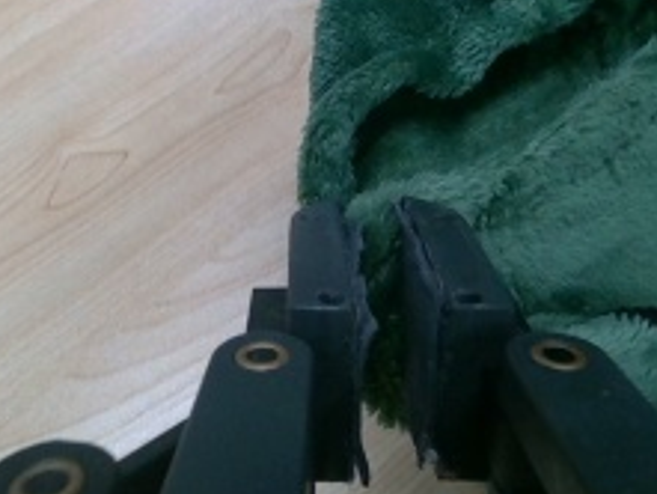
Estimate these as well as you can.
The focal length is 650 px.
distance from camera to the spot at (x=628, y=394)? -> around 0.066 m
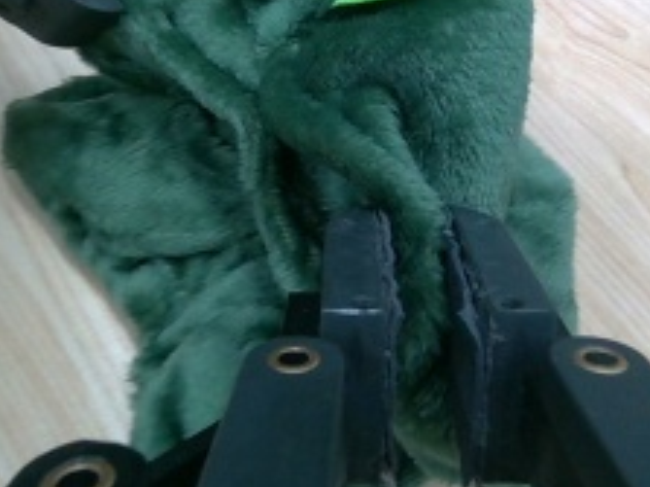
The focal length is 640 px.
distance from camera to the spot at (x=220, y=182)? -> around 0.175 m
